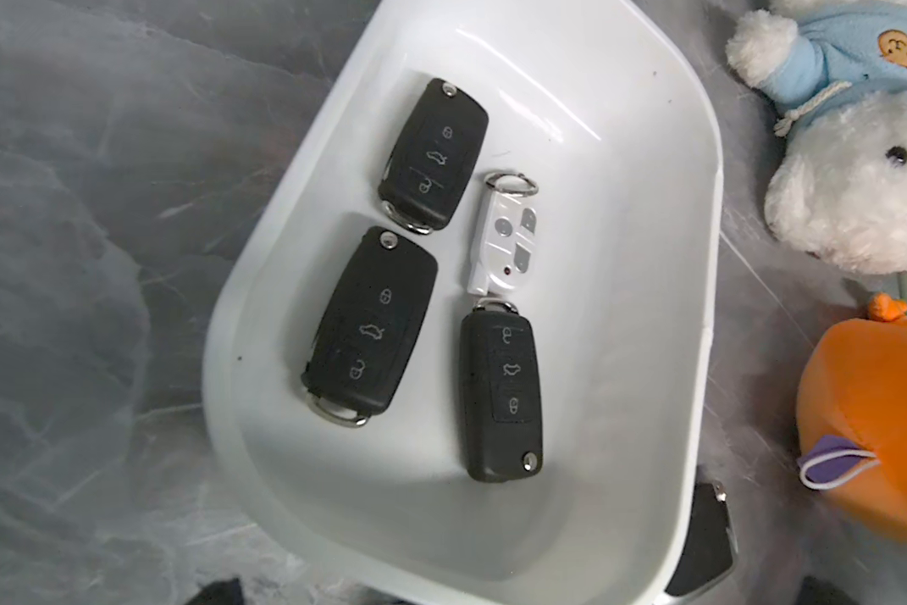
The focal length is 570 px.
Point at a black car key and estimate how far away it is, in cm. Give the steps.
Pixel: (430, 162)
Edge pixels: (396, 141), (471, 175)
Apparent span = √((471 - 396)² + (175 - 141)²) = 82 px
Actual span ≈ 3.4 cm
Distance = focal length × actual span / apparent span = 570 × 3.4 / 82 = 23.6 cm
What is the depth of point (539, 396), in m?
0.236
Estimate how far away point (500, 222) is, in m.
0.259
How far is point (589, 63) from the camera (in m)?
0.291
